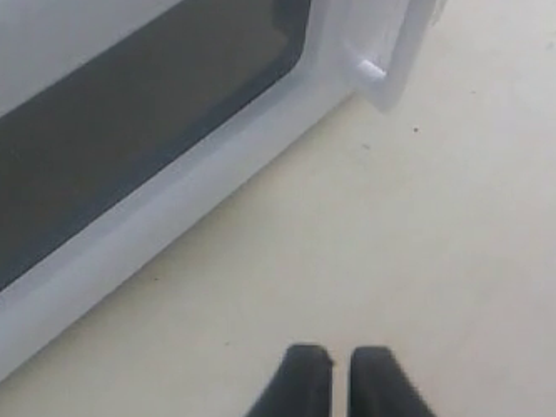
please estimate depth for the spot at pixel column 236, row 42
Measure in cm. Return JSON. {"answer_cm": 37.8}
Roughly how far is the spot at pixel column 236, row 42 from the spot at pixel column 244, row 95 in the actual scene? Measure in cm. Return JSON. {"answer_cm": 5.9}
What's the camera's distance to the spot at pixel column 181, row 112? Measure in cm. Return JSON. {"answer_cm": 38.9}
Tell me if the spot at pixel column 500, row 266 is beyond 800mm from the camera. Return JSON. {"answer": false}
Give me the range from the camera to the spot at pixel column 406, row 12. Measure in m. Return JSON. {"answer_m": 0.414}
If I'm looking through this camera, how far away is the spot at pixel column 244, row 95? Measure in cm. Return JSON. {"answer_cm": 43.4}
